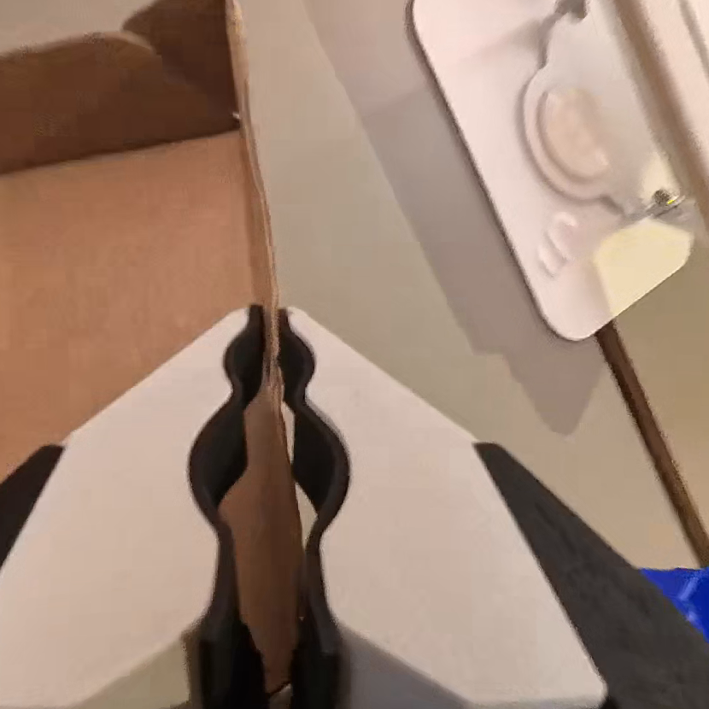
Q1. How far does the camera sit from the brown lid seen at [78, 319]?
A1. 17.6 centimetres.

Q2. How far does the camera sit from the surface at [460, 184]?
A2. 40.1 centimetres.

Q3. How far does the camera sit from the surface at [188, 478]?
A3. 8.7 centimetres.

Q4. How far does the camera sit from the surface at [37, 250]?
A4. 18.2 centimetres.

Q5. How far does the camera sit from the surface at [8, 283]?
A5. 18.3 centimetres.

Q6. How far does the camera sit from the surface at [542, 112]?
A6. 43.3 centimetres.

